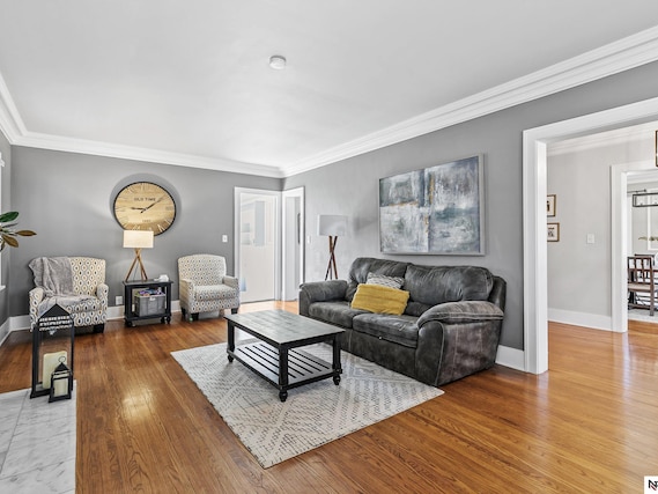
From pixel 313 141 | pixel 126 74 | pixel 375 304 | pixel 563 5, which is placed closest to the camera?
pixel 563 5

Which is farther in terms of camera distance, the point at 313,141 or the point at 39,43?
the point at 313,141

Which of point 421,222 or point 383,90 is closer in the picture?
point 383,90

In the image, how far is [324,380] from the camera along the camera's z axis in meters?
2.96

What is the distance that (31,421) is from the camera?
236cm

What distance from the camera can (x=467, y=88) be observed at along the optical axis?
128 inches

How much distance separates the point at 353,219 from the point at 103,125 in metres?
3.28

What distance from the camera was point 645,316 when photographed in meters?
5.14

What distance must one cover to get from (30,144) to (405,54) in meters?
4.87

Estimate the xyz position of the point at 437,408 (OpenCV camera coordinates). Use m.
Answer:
(0.75, 1.11, 2.46)

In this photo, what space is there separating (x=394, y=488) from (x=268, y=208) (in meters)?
5.92

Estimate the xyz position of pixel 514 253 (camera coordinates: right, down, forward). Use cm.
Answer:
(169, 6, 324)

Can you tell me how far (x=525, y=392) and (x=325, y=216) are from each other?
3047mm

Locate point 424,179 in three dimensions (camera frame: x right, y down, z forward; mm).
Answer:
(1089, -756, 4051)

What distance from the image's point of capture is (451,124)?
379 cm

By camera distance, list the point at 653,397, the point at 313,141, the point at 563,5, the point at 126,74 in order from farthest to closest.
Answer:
the point at 313,141 → the point at 126,74 → the point at 653,397 → the point at 563,5

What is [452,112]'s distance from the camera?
370 cm

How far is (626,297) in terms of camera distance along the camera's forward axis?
14.6 ft

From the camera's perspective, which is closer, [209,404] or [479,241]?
[209,404]

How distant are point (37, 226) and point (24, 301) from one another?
972 millimetres

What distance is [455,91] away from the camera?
3342mm

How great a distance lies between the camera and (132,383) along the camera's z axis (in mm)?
2975

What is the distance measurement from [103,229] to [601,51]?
5.98 m
